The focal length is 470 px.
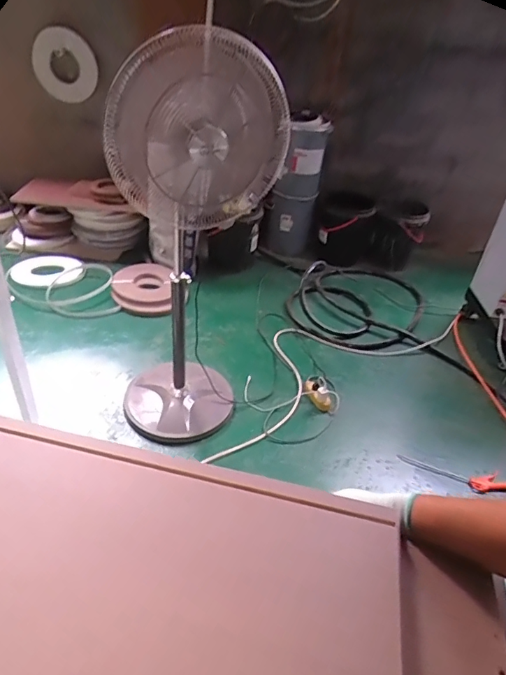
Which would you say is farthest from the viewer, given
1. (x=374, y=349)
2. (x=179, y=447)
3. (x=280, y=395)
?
(x=374, y=349)

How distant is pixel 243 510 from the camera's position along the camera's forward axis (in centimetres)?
52.2

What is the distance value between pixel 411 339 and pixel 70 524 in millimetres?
2157

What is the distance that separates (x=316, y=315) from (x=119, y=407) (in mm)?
1126

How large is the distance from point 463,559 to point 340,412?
1.450m

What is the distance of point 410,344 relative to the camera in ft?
7.899

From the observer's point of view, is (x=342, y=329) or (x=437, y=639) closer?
(x=437, y=639)

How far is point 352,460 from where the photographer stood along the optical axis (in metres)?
1.800

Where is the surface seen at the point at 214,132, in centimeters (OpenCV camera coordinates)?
(-9.7, -51.4, 118.7)

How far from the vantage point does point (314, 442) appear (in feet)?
5.995

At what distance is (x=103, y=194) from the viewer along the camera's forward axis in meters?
2.732

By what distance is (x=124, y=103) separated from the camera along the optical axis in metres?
1.139

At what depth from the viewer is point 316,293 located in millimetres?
2596

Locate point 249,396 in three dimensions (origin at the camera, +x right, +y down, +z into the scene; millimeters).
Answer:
(-13, 252, 2023)

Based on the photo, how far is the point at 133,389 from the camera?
6.527ft

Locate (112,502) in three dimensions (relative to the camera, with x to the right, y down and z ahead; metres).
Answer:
(-0.158, 0.185, 0.531)

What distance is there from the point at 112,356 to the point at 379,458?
125.8 cm

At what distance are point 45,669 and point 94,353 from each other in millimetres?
1860

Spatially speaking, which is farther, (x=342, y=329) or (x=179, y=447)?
(x=342, y=329)

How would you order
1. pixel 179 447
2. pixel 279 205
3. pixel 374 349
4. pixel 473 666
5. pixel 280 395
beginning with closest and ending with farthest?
pixel 473 666
pixel 179 447
pixel 280 395
pixel 374 349
pixel 279 205

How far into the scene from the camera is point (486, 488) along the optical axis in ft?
5.758

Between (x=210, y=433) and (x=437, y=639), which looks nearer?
(x=437, y=639)

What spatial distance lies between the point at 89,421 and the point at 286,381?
0.851 metres
